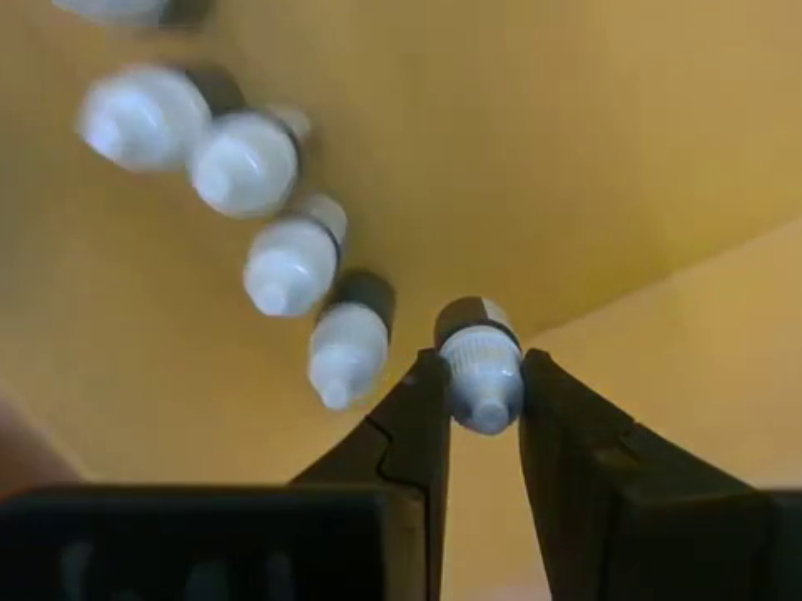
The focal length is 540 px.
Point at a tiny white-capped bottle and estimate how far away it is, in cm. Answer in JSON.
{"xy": [294, 256], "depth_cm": 10.3}
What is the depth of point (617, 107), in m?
0.135
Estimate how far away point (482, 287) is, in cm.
15.3
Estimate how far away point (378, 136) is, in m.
0.136
